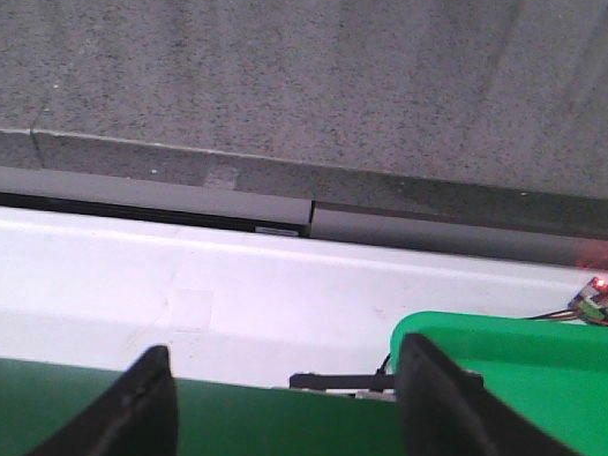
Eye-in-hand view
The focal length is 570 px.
**Where along the depth axis is the point at (147, 254), counting from the camera?**
I'd say 48.1 cm.

**What is the true 3D distance from the point at (49, 42) to the point at (502, 212)?**
They're about 42.5 cm apart.

**What is the true 3D distance from the point at (414, 364) to the point at (19, 24)?**
They're about 55.5 cm apart.

